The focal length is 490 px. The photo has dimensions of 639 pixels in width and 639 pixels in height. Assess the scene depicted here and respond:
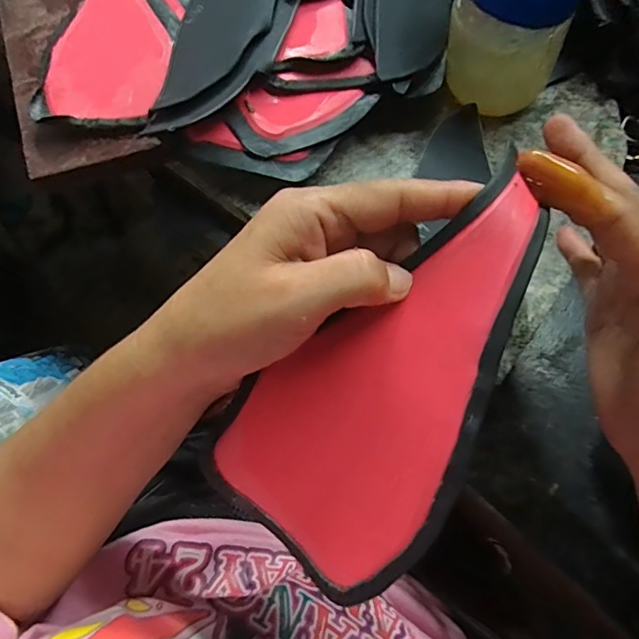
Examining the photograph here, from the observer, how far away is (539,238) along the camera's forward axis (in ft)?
0.620

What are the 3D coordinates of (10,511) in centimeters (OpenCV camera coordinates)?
(-14.4, 9.0, 22.8)

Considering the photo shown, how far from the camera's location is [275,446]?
0.210 metres

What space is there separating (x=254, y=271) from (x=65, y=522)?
0.548 feet

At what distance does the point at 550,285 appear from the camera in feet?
1.068

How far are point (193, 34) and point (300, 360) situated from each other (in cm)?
26.3

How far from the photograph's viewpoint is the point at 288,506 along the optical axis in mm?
207

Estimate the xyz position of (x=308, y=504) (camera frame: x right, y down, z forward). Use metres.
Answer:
(-0.005, 0.077, 0.205)

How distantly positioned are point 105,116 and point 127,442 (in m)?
0.227

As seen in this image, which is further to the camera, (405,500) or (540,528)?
(540,528)

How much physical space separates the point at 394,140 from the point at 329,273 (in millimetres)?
228

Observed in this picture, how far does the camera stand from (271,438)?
0.689ft

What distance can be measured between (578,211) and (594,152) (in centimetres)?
4.6

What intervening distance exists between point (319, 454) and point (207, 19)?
0.309m

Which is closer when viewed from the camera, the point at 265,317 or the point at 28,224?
the point at 265,317

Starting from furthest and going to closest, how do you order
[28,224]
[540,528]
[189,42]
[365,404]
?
[28,224] → [189,42] → [540,528] → [365,404]

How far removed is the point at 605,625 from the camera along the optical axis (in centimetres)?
27.9

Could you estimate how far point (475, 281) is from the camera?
0.619ft

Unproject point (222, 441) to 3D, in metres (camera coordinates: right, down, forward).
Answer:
(-0.043, 0.054, 0.215)

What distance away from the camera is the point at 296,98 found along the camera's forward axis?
33.3 centimetres

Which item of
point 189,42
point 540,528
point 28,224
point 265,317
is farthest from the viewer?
point 28,224

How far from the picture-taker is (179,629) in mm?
259

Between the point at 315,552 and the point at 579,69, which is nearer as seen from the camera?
the point at 315,552
